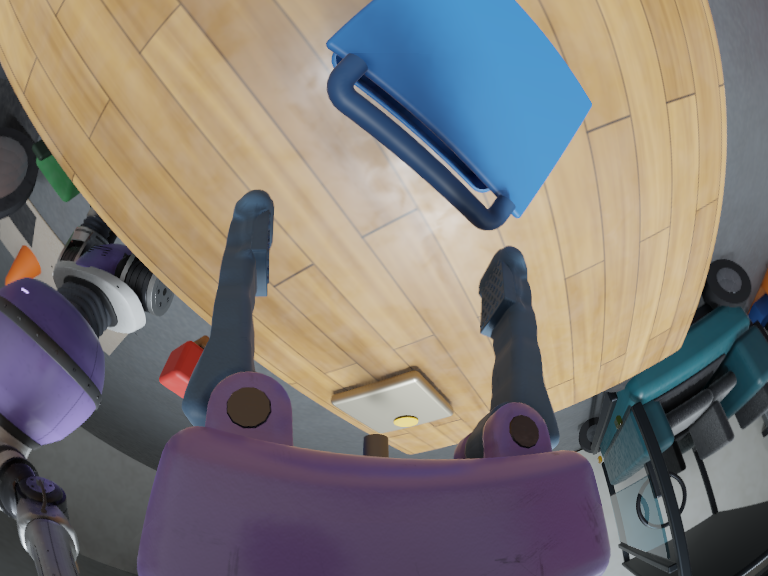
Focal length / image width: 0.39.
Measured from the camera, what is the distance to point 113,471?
530.5 centimetres

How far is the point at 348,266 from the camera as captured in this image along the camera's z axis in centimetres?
30.6

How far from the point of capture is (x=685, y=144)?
187 millimetres

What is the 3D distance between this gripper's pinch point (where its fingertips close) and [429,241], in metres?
0.16

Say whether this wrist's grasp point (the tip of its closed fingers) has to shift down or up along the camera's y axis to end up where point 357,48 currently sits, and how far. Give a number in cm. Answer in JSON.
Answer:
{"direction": "up", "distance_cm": 8.9}

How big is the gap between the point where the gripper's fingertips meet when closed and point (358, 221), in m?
0.14

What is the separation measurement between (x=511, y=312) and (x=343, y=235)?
205mm

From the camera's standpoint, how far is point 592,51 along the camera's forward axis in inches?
6.03

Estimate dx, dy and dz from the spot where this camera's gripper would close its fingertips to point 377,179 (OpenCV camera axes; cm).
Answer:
(-0.6, -7.1, 11.1)

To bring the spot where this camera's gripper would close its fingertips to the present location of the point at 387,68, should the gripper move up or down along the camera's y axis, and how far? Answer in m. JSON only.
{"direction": "up", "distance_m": 0.081}

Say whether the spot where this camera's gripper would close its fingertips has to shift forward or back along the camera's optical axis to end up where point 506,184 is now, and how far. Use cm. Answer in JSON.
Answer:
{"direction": "forward", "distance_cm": 1.9}

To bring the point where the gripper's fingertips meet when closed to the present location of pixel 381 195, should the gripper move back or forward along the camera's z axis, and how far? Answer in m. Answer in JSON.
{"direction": "forward", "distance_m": 0.121}

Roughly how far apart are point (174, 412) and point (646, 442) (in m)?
4.28

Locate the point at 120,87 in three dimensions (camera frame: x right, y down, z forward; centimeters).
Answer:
(-25.0, -19.1, 15.8)

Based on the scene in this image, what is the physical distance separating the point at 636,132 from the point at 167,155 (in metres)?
0.46

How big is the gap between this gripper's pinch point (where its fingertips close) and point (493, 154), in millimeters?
78

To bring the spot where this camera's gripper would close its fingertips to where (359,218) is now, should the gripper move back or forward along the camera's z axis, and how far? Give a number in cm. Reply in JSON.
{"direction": "forward", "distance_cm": 13.6}

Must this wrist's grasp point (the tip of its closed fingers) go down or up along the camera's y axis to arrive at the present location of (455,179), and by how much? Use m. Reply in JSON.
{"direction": "up", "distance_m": 0.031}

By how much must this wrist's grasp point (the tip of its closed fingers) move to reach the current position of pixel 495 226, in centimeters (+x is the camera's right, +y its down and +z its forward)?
(5.9, -1.1, 1.6)

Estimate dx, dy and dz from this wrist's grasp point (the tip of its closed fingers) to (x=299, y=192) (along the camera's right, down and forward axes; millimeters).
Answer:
(-76, -64, 117)
